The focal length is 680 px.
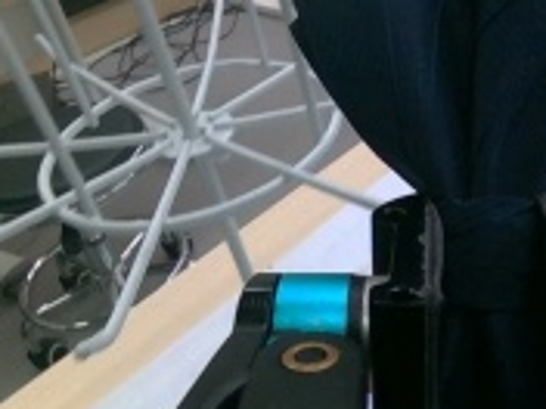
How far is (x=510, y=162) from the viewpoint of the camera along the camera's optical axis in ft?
0.282

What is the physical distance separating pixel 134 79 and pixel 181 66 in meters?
0.159

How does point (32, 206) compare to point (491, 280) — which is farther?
point (32, 206)

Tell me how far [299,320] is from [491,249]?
0.027 meters

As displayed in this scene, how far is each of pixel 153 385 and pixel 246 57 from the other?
2133 mm

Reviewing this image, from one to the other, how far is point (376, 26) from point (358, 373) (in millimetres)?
46

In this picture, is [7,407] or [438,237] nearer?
[438,237]

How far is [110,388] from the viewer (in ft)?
1.467

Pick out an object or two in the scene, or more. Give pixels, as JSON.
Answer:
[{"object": "navy bow tie", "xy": [460, 35]}]

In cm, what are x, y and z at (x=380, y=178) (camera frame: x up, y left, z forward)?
(2.2, -8.9, 55.6)

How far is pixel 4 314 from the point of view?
1604mm

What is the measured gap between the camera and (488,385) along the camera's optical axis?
8.5 centimetres

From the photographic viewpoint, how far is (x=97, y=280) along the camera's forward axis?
1467 millimetres

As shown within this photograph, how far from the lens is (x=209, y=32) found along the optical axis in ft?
8.767

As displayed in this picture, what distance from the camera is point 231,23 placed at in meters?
2.723

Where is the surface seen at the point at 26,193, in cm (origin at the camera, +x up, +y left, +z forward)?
(1.5, 36.0, 111.2)

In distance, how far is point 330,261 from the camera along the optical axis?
0.478 meters

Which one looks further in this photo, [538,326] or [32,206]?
[32,206]
